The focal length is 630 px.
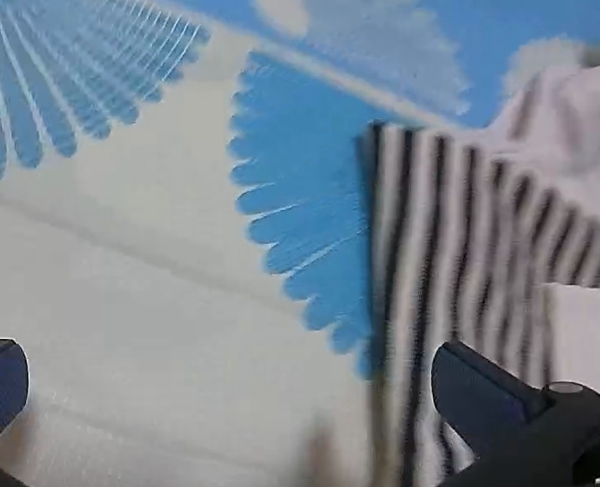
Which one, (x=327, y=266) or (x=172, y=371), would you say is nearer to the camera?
(x=172, y=371)

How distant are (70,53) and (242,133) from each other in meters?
0.09

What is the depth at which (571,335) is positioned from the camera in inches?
10.97

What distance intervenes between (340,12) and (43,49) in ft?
0.56

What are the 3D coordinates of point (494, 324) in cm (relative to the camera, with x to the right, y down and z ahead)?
(8.5, 3.6, 26.3)

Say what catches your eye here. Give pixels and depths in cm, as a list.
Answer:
- blue-and-white fan-patterned bedspread [0,105]: 24.7 cm

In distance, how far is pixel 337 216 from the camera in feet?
0.91

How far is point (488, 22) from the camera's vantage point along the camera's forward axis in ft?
1.29

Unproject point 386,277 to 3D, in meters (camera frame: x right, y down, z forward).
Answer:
(0.036, 0.014, 0.258)

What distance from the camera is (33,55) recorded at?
0.868ft

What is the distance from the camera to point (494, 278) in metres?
0.27

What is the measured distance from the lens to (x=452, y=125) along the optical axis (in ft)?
1.09

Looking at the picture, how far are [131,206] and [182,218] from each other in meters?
0.02

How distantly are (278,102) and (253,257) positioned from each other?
8.5 cm

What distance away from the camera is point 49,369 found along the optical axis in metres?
0.21

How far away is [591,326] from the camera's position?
0.29 metres

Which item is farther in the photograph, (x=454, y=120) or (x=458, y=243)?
(x=454, y=120)
